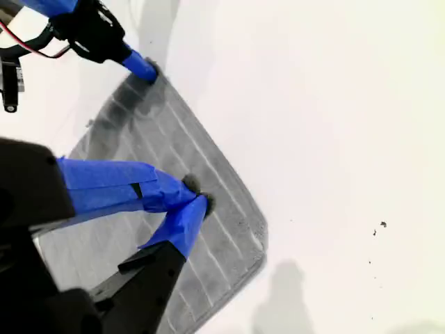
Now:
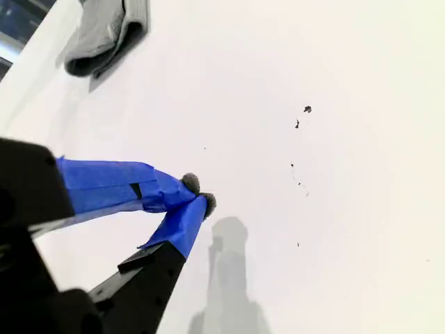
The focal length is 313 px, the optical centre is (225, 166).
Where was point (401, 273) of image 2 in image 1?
out of view
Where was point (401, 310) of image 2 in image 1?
out of view
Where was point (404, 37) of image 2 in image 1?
out of view
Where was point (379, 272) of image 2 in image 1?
out of view
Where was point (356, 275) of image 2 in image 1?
out of view
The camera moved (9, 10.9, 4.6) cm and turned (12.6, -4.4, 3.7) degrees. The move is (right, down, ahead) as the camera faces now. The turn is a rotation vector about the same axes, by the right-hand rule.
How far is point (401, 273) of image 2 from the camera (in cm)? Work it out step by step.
Same point in image 1: out of view, so can't triangulate
Depth by eye ≈ 9.9 cm
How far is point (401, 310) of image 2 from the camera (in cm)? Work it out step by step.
Same point in image 1: out of view, so can't triangulate
Depth by eye ≈ 9.6 cm
